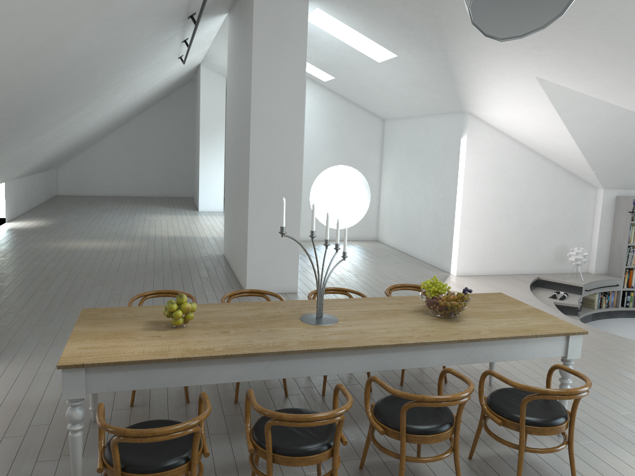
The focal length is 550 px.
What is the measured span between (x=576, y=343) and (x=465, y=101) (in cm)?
507

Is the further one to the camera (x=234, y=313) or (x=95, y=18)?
(x=95, y=18)

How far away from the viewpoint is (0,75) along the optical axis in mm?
4363

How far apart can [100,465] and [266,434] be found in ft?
2.59

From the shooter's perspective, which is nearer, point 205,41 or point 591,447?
point 591,447

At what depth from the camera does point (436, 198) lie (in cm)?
952

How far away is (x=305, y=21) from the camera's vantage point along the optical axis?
7.01 m

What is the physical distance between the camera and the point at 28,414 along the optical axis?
3.91 metres

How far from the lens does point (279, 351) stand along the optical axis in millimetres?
3175

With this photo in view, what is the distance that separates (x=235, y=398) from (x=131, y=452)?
1632 millimetres

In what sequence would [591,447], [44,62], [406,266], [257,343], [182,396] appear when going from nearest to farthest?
[257,343] < [591,447] < [182,396] < [44,62] < [406,266]

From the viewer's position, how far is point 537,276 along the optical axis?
30.0ft

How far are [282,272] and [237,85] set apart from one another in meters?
2.88

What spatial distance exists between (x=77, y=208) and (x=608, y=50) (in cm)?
1394

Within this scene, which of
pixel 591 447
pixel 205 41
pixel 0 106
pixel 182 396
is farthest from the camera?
pixel 205 41

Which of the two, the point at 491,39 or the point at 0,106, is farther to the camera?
the point at 491,39

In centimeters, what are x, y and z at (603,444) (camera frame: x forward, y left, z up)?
(384, -199, -156)

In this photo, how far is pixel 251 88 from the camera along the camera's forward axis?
694cm

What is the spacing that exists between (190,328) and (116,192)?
1673 centimetres

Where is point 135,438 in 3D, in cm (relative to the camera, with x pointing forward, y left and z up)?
(238, 79, -94)

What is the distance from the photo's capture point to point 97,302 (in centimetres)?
663

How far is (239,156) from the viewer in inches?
314

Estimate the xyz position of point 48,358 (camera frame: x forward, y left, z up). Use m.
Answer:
(4.91, 2.41, -1.22)
